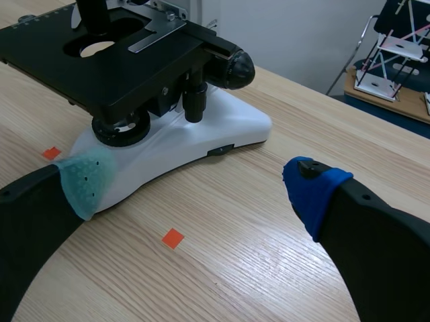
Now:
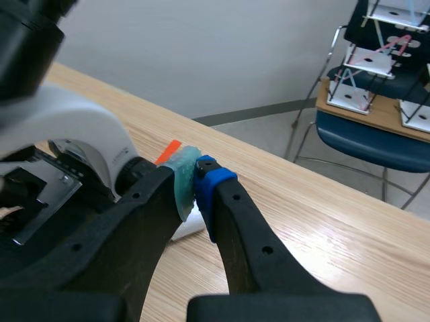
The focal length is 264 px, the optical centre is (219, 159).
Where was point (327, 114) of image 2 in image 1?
[354, 98]
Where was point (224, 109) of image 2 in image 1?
hidden
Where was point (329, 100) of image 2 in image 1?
[357, 86]
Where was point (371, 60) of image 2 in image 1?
[403, 47]
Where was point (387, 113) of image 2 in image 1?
[413, 103]
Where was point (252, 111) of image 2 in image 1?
hidden
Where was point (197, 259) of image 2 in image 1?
[257, 169]
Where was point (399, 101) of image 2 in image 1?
[424, 94]
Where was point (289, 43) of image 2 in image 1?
[316, 34]
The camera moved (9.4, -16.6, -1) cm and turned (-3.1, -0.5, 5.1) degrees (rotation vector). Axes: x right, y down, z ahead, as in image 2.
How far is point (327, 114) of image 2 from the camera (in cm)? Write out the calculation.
Same point in image 1: (354, 98)
Lens distortion: small
With the camera's turn undone = (354, 98) rotated by (3.1, 0.5, -5.1) degrees = (352, 70)
Shift in y = 70 − 114 = -44 px
Pixels from centre = 70 − 159 = -89 px
Depth = (focal length × move down − pixels from centre × move ahead) ÷ shift = (264 × (-16.6) − (-89) × (-1)) ÷ (-44) = (-4382.4 − 89) ÷ (-44) = -4471.4 ÷ (-44) = 101.6 cm
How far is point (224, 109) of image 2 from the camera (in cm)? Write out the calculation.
Same point in image 1: hidden, so can't triangulate
Depth by eye ≈ 156.0 cm
